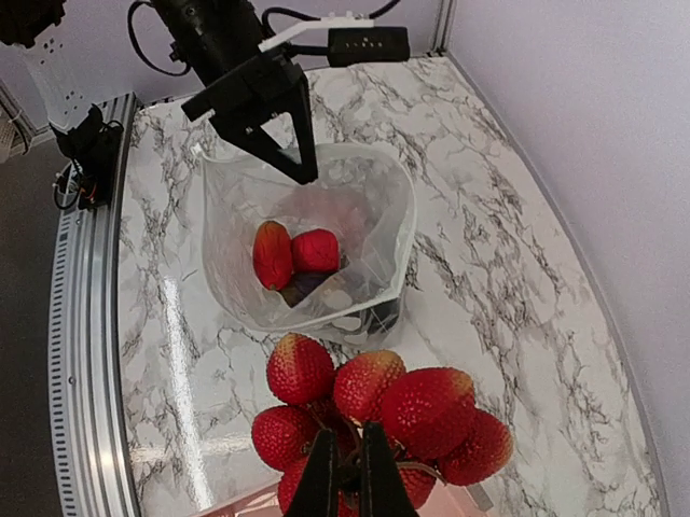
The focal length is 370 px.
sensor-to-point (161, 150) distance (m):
0.614
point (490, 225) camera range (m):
0.537
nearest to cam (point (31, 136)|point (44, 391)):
point (44, 391)
